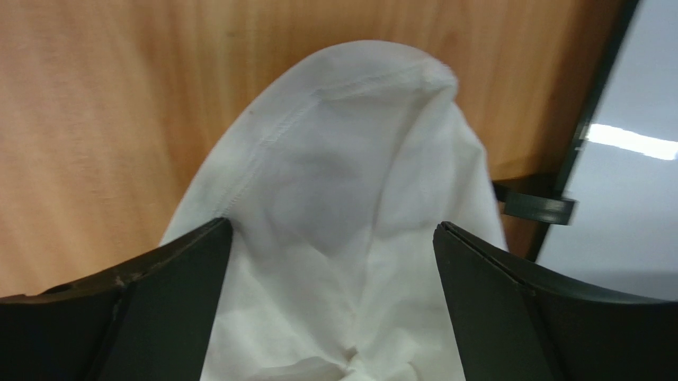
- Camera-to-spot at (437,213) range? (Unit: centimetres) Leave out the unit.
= 15.8
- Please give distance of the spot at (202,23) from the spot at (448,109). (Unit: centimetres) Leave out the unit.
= 9.8
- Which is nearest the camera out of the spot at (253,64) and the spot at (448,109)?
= spot at (253,64)
